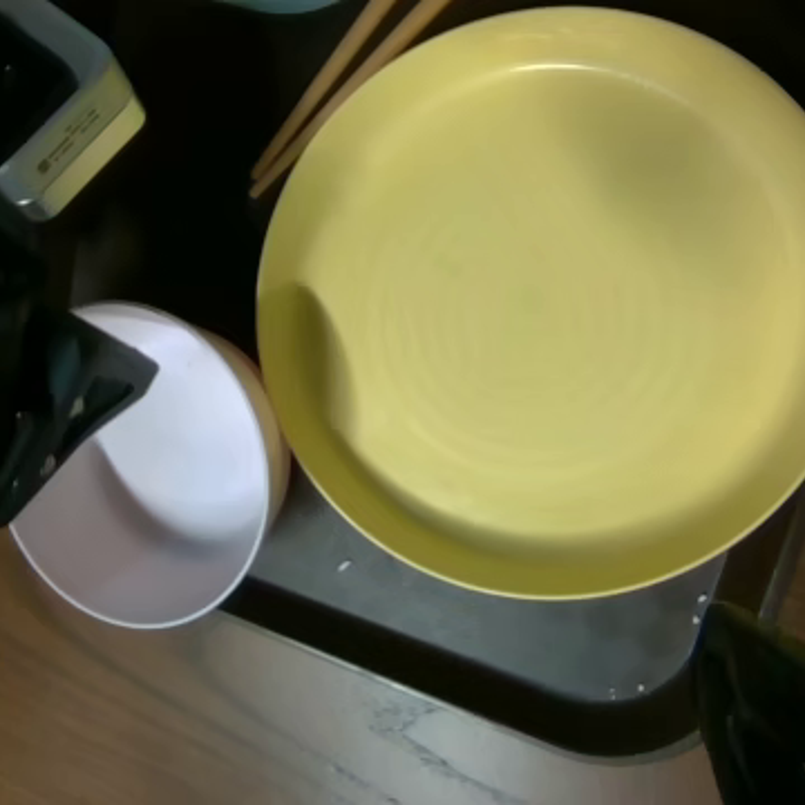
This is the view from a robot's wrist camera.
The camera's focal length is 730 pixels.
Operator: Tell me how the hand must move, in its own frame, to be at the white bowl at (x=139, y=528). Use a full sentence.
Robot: It's 3.1 inches left, 4.2 inches down and 7.3 inches forward in the gripper's frame.
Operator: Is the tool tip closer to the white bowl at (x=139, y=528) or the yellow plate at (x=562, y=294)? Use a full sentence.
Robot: Of the white bowl at (x=139, y=528) and the yellow plate at (x=562, y=294), the one the claw is nearest to is the yellow plate.
